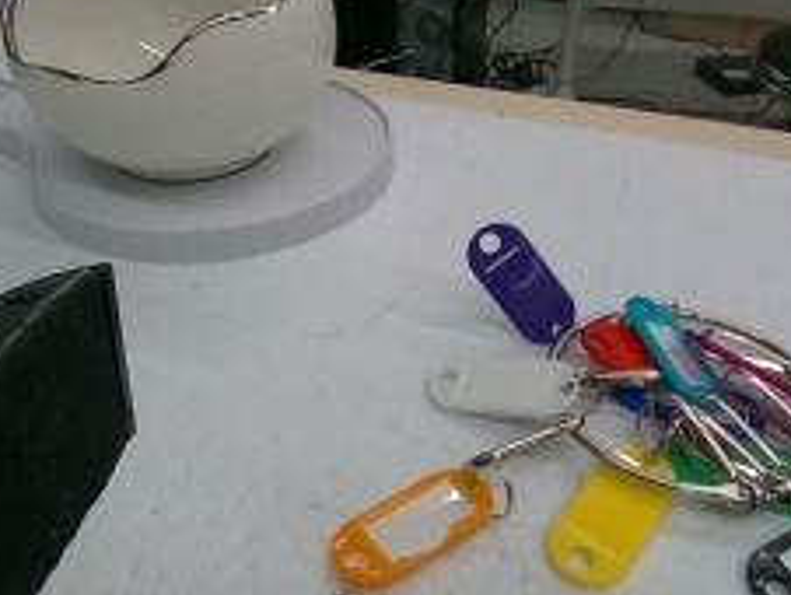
(1) Given the purple tag @ (x=505, y=264) and the yellow tag @ (x=610, y=519), return the one closer to the camera. Reply in plain English.
Solution: Checking the purple tag @ (x=505, y=264) against the yellow tag @ (x=610, y=519), the one with less depth is the yellow tag.
(2) How far should the jaws open to grab the orange tag @ (x=435, y=516)? Report lengths in m. Reply in plain English.
Solution: The width of the orange tag @ (x=435, y=516) is 0.020m.
(3) How much length does the orange tag @ (x=435, y=516) have? Report lengths in m. Reply in plain English.
Solution: In real life, the orange tag @ (x=435, y=516) is about 0.047m long.
(4) Along the viewing direction, how far away is the orange tag @ (x=435, y=516)? Report lengths in m. Reply in plain English.
Solution: The photo places the orange tag @ (x=435, y=516) at a depth of 0.204m.
